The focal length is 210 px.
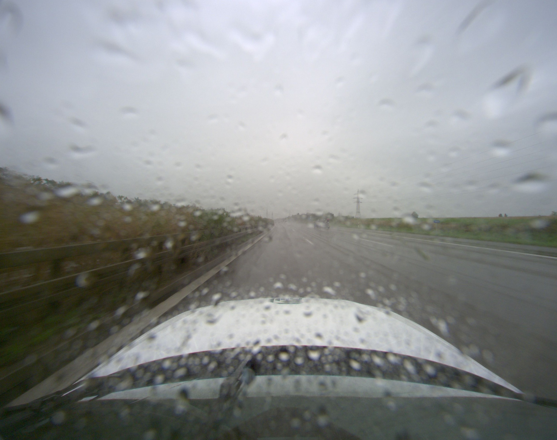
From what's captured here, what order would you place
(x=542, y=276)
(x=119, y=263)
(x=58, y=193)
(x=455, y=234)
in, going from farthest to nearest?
(x=455, y=234) > (x=542, y=276) > (x=119, y=263) > (x=58, y=193)

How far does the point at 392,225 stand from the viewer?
3253 cm

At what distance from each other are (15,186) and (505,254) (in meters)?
14.3

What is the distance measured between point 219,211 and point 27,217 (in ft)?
24.6

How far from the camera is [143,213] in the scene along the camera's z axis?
5.37 metres

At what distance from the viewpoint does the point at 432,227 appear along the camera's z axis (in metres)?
24.0

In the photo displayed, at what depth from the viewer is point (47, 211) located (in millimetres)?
3202

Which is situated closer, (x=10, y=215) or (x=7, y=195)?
(x=7, y=195)

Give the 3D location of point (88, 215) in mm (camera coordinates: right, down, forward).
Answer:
(-3682, -57, 3962)

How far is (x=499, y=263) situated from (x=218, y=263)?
960 centimetres

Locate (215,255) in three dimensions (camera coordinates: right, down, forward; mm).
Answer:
(-2827, 1523, 8818)

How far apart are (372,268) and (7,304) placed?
724 centimetres

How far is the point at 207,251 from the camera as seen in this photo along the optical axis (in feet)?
25.3

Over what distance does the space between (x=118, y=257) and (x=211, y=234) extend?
4.74m

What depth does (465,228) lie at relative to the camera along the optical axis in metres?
19.4

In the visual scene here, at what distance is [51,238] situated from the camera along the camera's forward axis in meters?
3.28

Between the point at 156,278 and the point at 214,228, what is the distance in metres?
4.03

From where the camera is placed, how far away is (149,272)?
18.0 ft

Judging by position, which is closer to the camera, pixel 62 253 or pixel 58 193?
pixel 62 253

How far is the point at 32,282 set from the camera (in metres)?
3.11

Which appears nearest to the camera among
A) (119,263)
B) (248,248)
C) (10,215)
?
(10,215)

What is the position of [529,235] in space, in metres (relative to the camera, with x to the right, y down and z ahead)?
(16.43, 1.09, 13.88)

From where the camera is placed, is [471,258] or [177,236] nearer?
[177,236]
